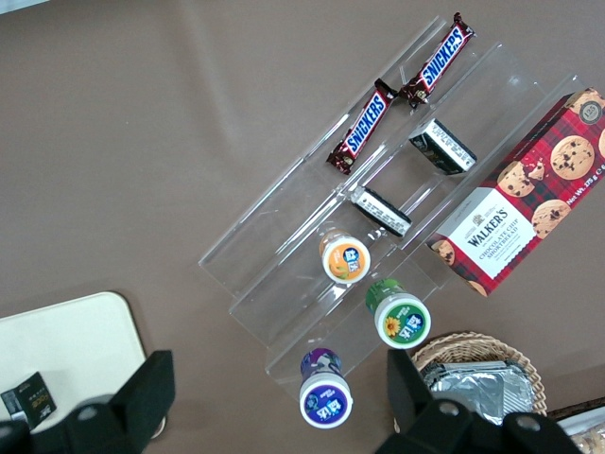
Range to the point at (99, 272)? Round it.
Approx. 0.58 m.
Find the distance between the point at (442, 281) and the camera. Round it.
Approx. 0.58 m.
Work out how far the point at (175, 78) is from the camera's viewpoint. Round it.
Approx. 0.55 m.
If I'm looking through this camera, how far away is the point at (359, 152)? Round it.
Approx. 0.53 m.
